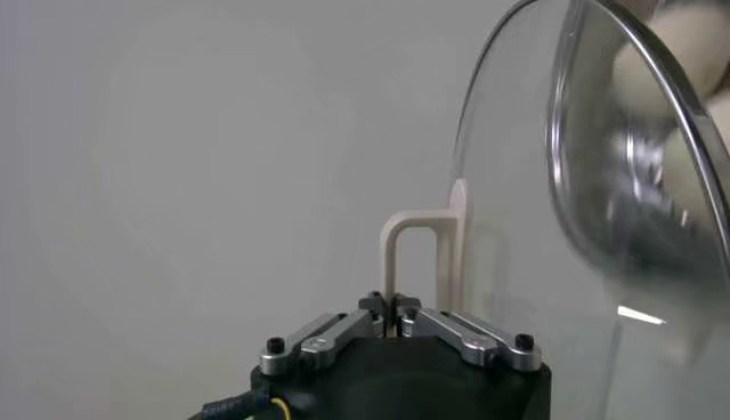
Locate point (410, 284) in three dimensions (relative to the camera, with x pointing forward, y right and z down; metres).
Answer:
(0.559, 0.062, 0.106)

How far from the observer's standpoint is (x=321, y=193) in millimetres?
550

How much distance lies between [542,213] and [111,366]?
72.0 centimetres

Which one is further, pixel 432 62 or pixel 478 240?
pixel 478 240

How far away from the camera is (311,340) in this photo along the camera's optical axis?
0.525 feet

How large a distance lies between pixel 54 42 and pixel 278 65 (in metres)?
0.330

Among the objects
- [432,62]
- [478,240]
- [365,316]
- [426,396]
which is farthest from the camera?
[478,240]

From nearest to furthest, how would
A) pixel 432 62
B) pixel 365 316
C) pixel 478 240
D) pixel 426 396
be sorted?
pixel 426 396, pixel 365 316, pixel 432 62, pixel 478 240

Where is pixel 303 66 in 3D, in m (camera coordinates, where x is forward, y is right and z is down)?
(0.529, -0.092, -0.208)

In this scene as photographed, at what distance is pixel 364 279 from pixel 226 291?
213 mm

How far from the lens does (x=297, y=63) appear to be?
1.735ft

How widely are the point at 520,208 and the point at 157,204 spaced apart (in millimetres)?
540

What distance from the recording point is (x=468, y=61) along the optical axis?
0.517 metres

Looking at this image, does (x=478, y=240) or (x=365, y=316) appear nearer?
(x=365, y=316)

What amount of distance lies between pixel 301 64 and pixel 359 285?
1.086ft

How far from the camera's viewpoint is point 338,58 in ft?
1.727

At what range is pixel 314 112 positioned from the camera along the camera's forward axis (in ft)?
1.759

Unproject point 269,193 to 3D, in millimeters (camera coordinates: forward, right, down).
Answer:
(552, -146, -30)

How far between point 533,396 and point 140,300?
621 mm

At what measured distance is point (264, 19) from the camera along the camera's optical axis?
524 millimetres

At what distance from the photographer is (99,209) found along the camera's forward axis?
0.571 meters

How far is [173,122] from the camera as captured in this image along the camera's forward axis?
547 millimetres

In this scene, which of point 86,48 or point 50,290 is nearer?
point 86,48
